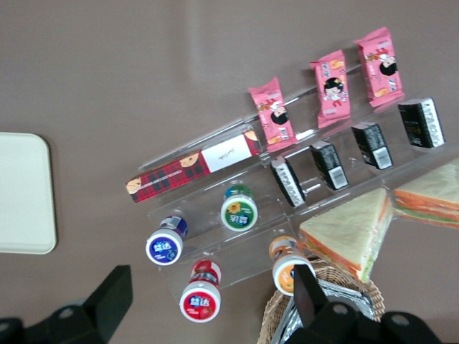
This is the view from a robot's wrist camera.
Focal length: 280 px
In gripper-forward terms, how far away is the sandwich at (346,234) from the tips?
20.9 cm
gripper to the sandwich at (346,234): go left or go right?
right
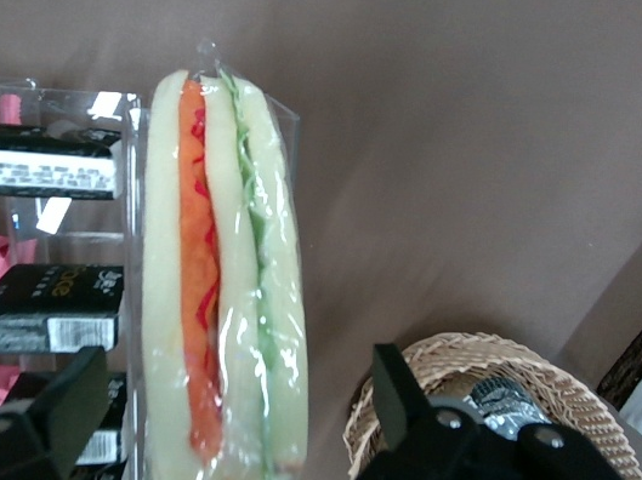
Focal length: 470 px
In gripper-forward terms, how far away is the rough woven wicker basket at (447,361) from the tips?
19.9 cm
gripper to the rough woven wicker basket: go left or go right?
right
